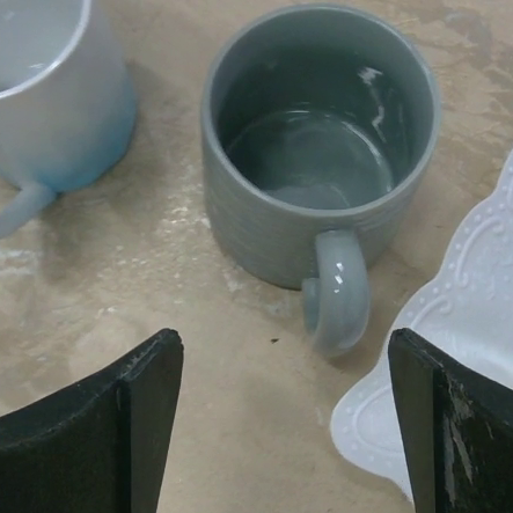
<question>Going straight to the grey mug at pixel column 320, row 110 from the white mug at pixel column 9, row 68, does the wrist move toward the image's right or left side?</question>
<answer>right</answer>
<question>Suppose the grey mug at pixel column 320, row 110 gets towed away from the white mug at pixel column 9, row 68. Which side of the grey mug at pixel column 320, row 110 is at the front, left or right?</question>
<answer>right</answer>
